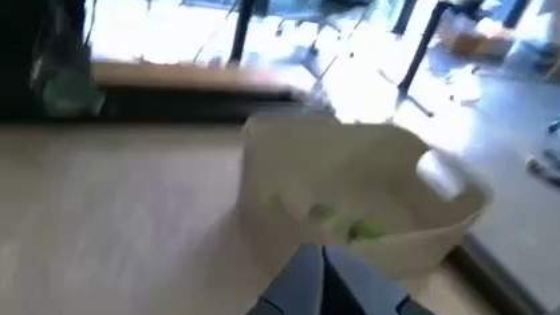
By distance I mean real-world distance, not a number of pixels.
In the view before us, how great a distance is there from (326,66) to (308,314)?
3.42 m

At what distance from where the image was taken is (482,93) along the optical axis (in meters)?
3.83

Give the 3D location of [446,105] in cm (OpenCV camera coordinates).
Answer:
(128.8, -40.0, 335.0)

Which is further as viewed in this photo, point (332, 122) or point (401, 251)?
point (332, 122)

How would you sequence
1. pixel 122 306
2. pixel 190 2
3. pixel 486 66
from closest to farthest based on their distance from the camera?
1. pixel 122 306
2. pixel 190 2
3. pixel 486 66

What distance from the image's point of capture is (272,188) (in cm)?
31.4

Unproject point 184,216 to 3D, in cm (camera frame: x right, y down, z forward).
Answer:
(-8.3, 5.1, 37.4)

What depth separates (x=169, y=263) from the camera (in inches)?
12.88

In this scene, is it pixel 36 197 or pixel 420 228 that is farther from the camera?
pixel 420 228

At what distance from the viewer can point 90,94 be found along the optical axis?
46.6 centimetres

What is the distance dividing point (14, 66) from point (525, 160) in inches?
120.96

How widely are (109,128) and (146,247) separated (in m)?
0.18

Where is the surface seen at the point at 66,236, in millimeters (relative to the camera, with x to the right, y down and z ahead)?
(-161, 60, 325)

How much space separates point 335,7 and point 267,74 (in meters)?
2.97

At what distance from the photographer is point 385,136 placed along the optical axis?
45.2 centimetres

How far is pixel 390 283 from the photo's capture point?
8.0 centimetres

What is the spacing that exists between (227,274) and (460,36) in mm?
4838

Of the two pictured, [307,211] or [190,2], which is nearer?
[307,211]

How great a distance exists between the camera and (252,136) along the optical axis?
348 millimetres

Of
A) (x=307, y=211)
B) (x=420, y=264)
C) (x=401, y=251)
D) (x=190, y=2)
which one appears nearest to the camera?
(x=401, y=251)

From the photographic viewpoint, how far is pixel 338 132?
1.402ft

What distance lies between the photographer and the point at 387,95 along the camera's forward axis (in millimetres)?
3210

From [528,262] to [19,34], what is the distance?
2114mm
